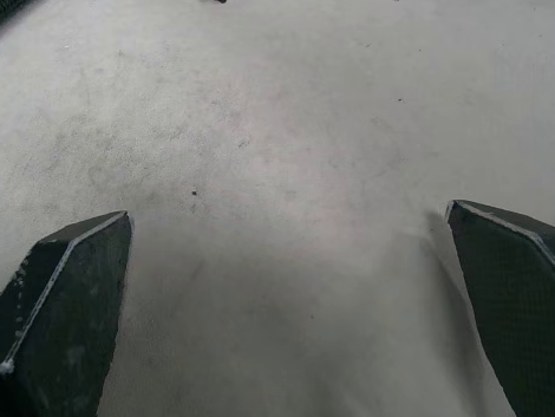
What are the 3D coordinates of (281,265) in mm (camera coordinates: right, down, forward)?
(1, 12, 103)

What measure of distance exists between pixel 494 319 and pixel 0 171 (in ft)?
0.362

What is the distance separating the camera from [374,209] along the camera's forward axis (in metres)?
0.112

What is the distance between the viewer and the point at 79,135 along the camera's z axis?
0.375 feet

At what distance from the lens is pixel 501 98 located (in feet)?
0.435

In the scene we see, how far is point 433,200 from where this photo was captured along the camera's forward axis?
0.375 feet

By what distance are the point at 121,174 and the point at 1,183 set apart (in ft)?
0.091

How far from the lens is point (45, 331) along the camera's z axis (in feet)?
0.199

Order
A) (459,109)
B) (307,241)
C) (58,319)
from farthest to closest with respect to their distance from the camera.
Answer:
(459,109) → (307,241) → (58,319)

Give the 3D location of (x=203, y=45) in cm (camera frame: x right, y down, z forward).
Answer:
(-2.1, -4.7, 13.3)

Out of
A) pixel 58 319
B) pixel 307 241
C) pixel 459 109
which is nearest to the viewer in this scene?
pixel 58 319

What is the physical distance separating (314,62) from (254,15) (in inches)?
1.00

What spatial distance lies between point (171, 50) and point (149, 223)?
0.055 metres

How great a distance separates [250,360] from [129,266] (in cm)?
3.3

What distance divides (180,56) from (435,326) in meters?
0.096

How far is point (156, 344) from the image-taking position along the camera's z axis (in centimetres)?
9.2

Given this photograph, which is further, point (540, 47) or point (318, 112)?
point (540, 47)

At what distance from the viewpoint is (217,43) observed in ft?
0.438

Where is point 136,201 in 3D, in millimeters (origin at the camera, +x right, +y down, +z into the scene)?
(-33, -2, 107)

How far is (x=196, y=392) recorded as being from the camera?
88 millimetres

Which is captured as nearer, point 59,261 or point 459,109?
point 59,261

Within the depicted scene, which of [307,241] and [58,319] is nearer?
[58,319]

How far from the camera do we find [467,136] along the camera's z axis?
0.409ft
